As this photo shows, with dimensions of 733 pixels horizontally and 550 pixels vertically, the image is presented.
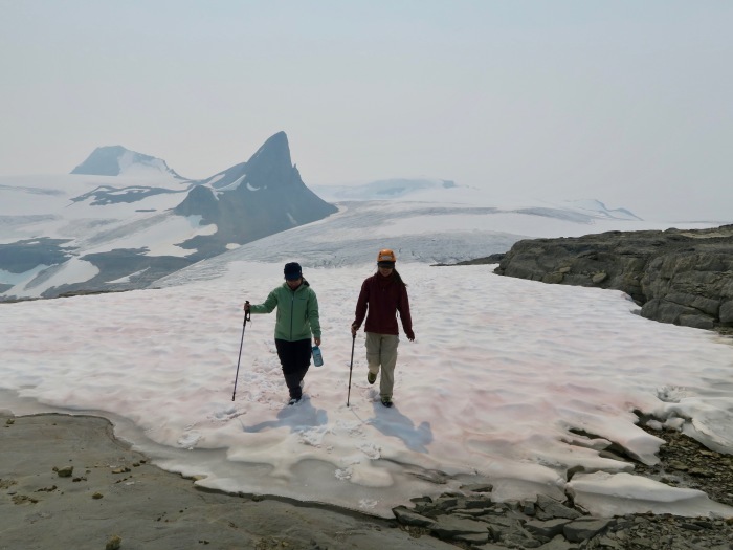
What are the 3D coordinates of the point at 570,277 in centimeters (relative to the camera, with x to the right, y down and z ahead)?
(905, 9, 1889)

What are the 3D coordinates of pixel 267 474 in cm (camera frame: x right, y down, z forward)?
(-114, 228, 488)

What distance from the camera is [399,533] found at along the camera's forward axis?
3883mm

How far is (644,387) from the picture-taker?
766 centimetres

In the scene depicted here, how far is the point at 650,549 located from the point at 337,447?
11.0 ft

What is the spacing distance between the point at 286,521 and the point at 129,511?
1.39m

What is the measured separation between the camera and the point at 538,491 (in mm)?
4715

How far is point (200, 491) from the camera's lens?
445 centimetres

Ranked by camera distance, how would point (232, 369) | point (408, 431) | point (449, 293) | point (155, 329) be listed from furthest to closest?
point (449, 293)
point (155, 329)
point (232, 369)
point (408, 431)

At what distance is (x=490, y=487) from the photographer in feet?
15.5

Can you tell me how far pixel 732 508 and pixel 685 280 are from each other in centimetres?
1134

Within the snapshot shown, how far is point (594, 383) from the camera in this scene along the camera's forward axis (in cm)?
784

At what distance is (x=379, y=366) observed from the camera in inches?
310

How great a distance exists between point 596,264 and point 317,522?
18.5m

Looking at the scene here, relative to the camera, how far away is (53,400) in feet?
23.4

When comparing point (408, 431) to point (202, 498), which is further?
point (408, 431)

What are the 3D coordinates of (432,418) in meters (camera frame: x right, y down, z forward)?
(1.01, 2.19, 6.48)

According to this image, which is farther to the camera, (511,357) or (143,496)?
(511,357)

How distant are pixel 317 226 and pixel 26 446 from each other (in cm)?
6994

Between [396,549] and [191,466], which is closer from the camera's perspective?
[396,549]

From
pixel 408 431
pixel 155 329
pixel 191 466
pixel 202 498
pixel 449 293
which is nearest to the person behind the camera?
pixel 202 498

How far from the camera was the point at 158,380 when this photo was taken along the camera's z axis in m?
7.99

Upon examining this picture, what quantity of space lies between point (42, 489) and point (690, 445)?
7875 mm
